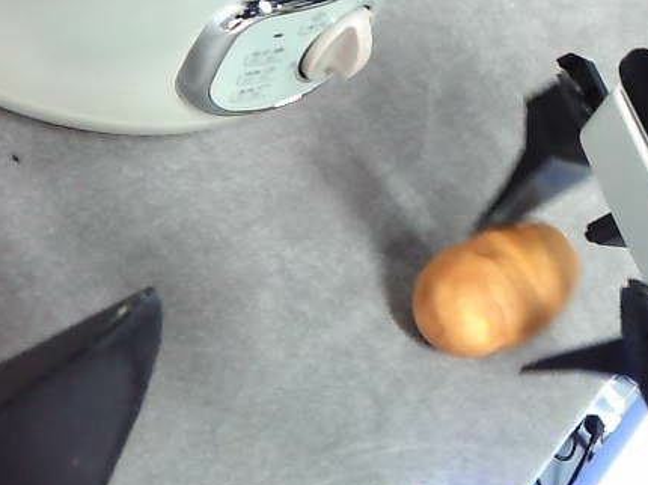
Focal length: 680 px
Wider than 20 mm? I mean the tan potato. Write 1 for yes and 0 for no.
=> 1
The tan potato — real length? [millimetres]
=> 92 mm
